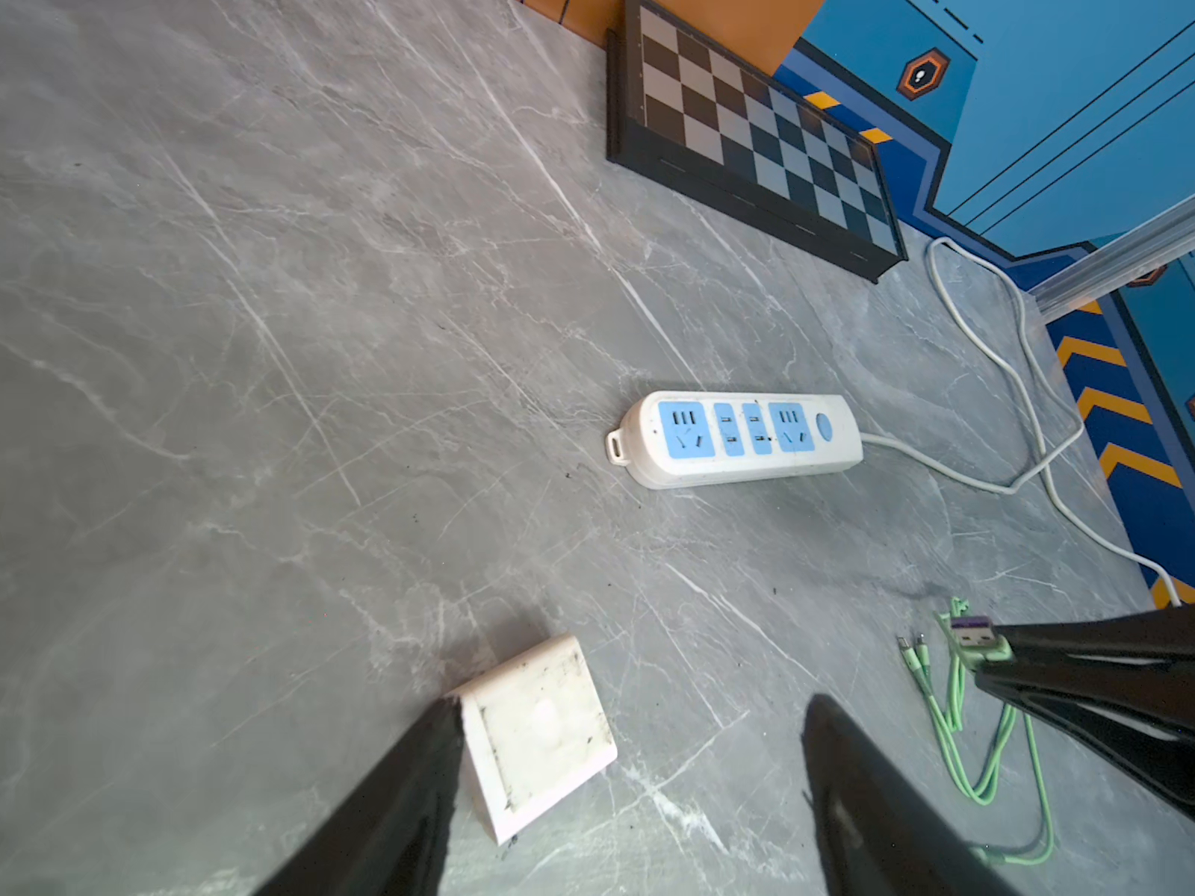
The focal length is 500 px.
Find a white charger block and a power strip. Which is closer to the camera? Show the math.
White charger block: at (534, 720), depth ~ 20.6 cm
Power strip: at (688, 437), depth ~ 29.8 cm
Compare the depths: 20.6 < 29.8
Closer: white charger block
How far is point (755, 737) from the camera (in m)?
0.284
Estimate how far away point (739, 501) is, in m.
0.338
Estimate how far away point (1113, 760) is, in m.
0.174
